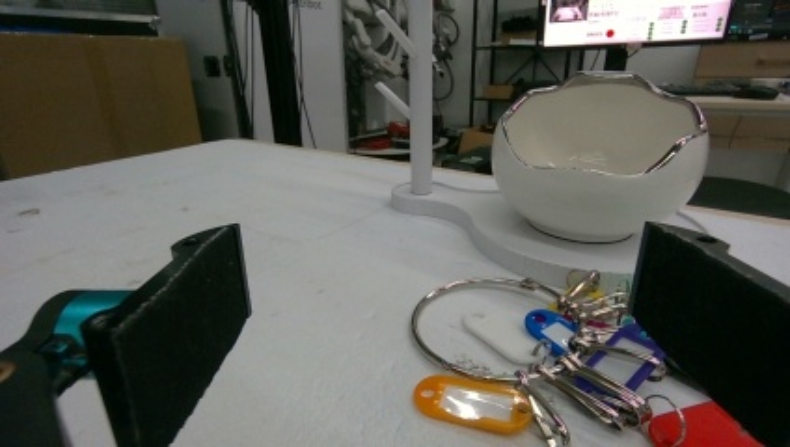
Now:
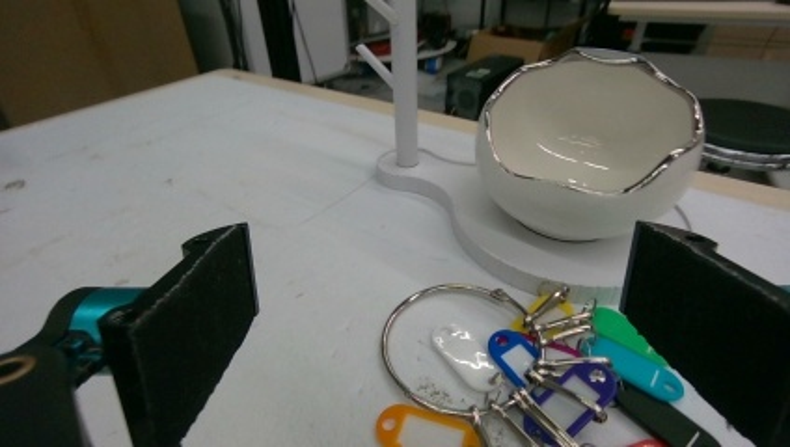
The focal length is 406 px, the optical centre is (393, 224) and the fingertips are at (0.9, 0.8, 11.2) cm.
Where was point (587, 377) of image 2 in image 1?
[638, 337]
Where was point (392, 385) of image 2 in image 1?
[427, 360]
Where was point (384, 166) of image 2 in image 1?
[400, 193]
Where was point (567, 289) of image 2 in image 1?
[598, 274]
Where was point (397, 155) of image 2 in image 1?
[412, 186]
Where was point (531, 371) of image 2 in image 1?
[576, 338]
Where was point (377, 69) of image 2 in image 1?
[394, 103]
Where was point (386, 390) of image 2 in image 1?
[421, 365]
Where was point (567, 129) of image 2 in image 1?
[575, 146]
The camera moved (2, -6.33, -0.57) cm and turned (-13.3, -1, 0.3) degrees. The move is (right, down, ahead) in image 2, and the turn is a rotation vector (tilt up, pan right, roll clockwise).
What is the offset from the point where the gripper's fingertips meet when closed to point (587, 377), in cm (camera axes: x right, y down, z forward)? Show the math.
Same point in image 1: (638, 337)
Lens distortion: small
With the camera's turn undone = (638, 337) rotated by (13.3, 1, -0.3) degrees = (639, 239)
Shift in y = 239 − 377 = -138 px
Pixels from centre = 239 − 224 = 15 px
Depth = (focal length × move down − pixels from centre × move ahead) / shift = (406 × (-6.33) − 15 × (-0.57)) / (-138) = (-2569.98 − (-8.55)) / (-138) = -2561.43 / (-138) = 18.6 cm
Right of the camera = (x − centre x) × depth / focal length = (587 − 393) × 18.6 / 406 = 8.9 cm
Down from the camera = (y − centre y) × depth / focal length = (377 − 224) × 18.6 / 406 = 7.0 cm
From the fingertips = (right, down, depth) − fingertips = (8.9, 7.0, 18.6) − (0.9, 0.8, 11.2) = (8.0, 6.2, 7.4) cm
Between the fingers? no
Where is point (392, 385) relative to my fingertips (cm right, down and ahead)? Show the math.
Same point in image 1: (427, 360)
Lens distortion: small
With the camera's turn undone = (427, 360) rotated by (13.3, 1, -0.3) degrees = (433, 261)
Shift in y = 261 − 385 = -124 px
Pixels from centre = 261 − 224 = 37 px
Depth = (focal length × move down − pixels from centre × move ahead) / shift = (406 × (-6.33) − 37 × (-0.57)) / (-124) = (-2569.98 − (-21.09)) / (-124) = -2548.89 / (-124) = 20.6 cm
Right of the camera = (x − centre x) × depth / focal length = (392 − 393) × 20.6 / 406 = -0.1 cm
Down from the camera = (y − centre y) × depth / focal length = (385 − 224) × 20.6 / 406 = 8.2 cm
From the fingertips = (right, down, depth) − fingertips = (-0.1, 8.2, 20.6) − (0.9, 0.8, 11.2) = (-1.0, 7.4, 9.4) cm
Between the fingers? no
